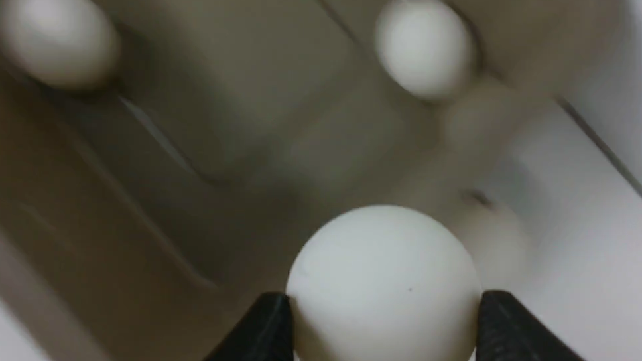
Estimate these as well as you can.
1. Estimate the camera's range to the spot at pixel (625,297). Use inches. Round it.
11 in, roughly.
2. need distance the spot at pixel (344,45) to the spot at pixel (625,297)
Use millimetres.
Somewhere around 180 mm.
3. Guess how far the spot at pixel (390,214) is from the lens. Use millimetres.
The spot at pixel (390,214) sits about 114 mm away.
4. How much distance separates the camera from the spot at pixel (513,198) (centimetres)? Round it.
Its depth is about 28 cm.
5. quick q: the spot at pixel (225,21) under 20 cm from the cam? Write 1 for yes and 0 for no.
0
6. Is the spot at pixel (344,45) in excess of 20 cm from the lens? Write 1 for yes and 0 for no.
1
